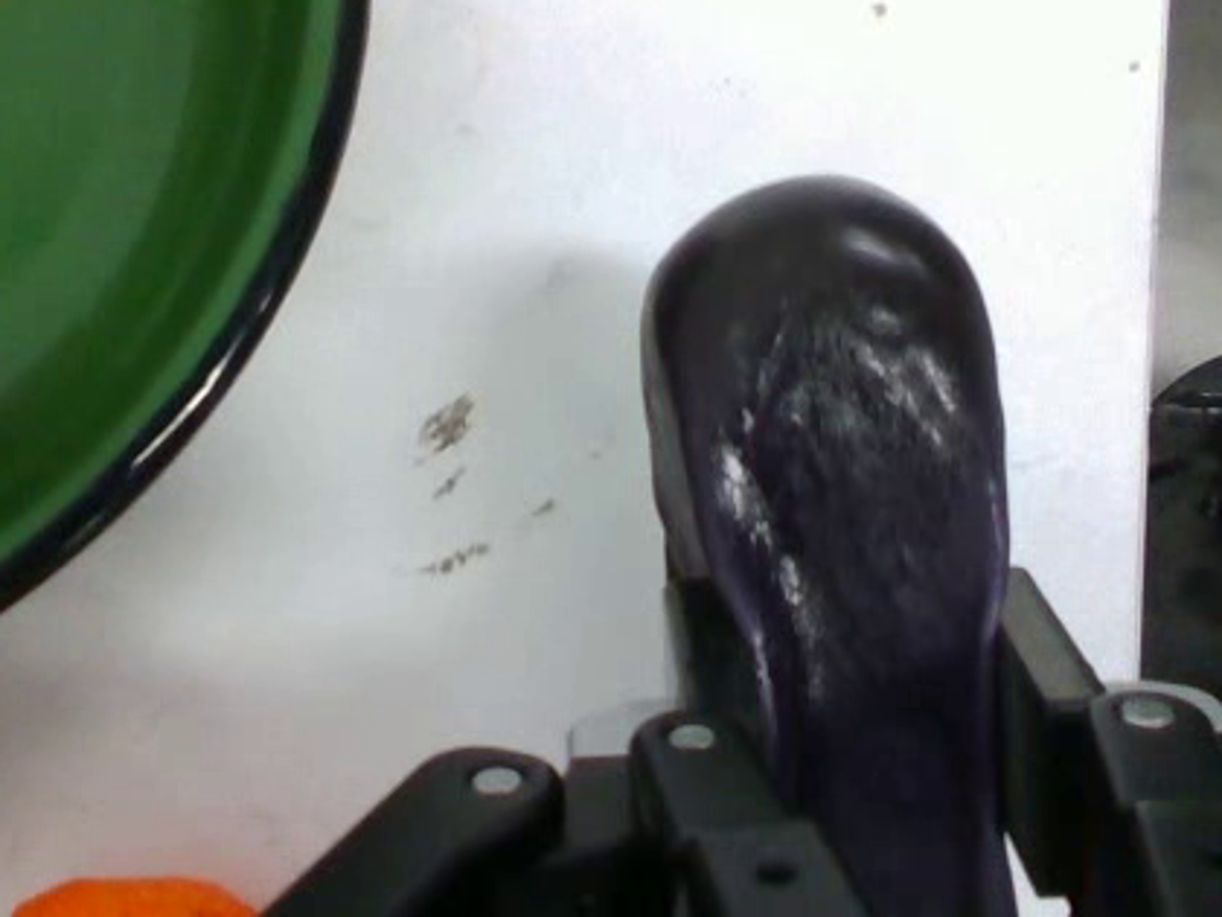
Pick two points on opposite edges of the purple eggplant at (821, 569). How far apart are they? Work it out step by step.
Real span ≈ 3.4 cm
Edge pixels: (676, 580), (1007, 555)
Span in the image = √((1007 − 676)² + (580 − 555)²) = 332 px
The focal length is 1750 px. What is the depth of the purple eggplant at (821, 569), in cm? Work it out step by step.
Distance = focal length × real span / span in the image = 1750 × 3.4 / 332 = 17.9 cm
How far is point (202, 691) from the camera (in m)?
0.246
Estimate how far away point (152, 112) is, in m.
0.255
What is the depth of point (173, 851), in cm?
24.1
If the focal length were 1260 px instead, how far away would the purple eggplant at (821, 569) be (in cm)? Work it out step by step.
Distance = focal length × real span / span in the image = 1260 × 3.4 / 332 = 12.9 cm
